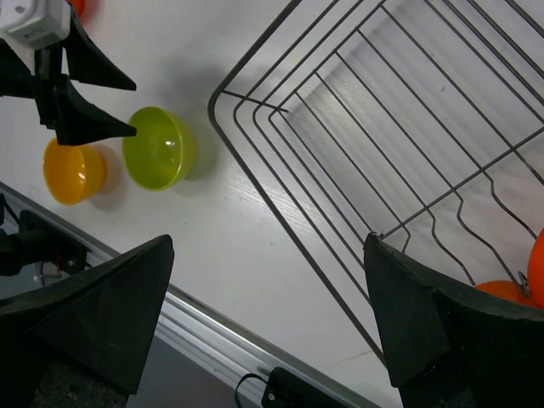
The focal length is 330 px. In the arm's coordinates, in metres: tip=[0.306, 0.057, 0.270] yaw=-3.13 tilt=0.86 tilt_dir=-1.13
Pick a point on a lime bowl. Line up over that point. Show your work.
Lime bowl: at (157, 145)
Where the gripper would land: (375, 195)
Offset right in the picture ~ -0.305 m
Offset up in the picture ~ 0.064 m
Picture right, in the arm's axes = (cos(yaw), sin(yaw)) = (cos(-3.13), sin(-3.13)) = (-1.000, -0.012)
Picture up, in the arm's axes = (-sin(yaw), cos(yaw)) = (0.012, -1.000)
Move = offset right * picture right + offset up * picture up = -0.305 * (-1.000, -0.012) + 0.064 * (0.012, -1.000) = (0.306, -0.060) m
Goal = tip + move = (0.306, 0.057) + (0.306, -0.060) = (0.612, -0.003) m
Length of the move = sqrt(0.306**2 + (-0.060)**2) = 0.312 m
Lined up before moving (within 0.02 m)? 0.312 >= 0.02, so no
